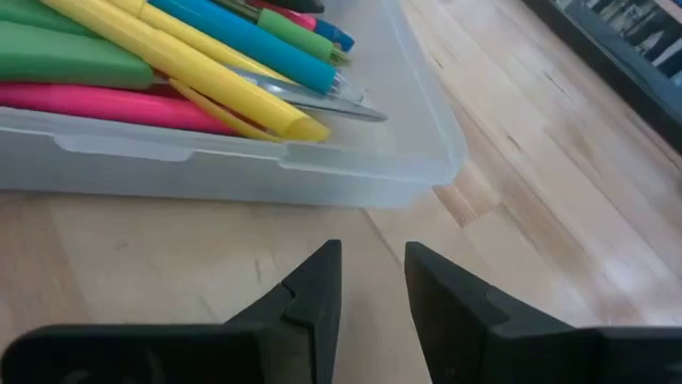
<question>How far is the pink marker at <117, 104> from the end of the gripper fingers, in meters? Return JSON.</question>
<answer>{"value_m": 0.086}</answer>
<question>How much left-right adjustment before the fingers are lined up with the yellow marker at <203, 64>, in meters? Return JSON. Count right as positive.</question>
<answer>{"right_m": -0.051}</answer>
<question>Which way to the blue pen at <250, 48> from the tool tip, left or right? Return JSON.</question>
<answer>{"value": "left"}</answer>
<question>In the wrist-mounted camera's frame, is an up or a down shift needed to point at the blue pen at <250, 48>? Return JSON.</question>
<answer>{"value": "up"}</answer>
